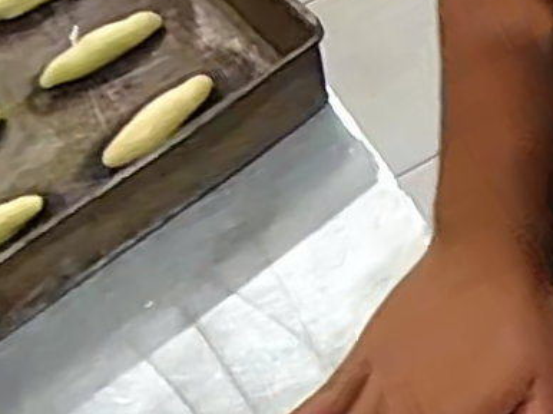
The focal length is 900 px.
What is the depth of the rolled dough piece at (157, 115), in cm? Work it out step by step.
Endpoints: (205, 74), (110, 168)
Physical size ≈ 7.3 cm
Size in the image = √((205 - 110)² + (168 - 74)²) = 134 px
Depth = focal length · physical size / size in the image = 900 · 7.3 / 134 = 49.0 cm
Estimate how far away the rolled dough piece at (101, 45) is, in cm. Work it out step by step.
Endpoints: (37, 83), (160, 15)
Physical size ≈ 8.1 cm
Size in the image = √((160 - 37)² + (83 - 15)²) = 141 px
Depth = focal length · physical size / size in the image = 900 · 8.1 / 141 = 51.7 cm
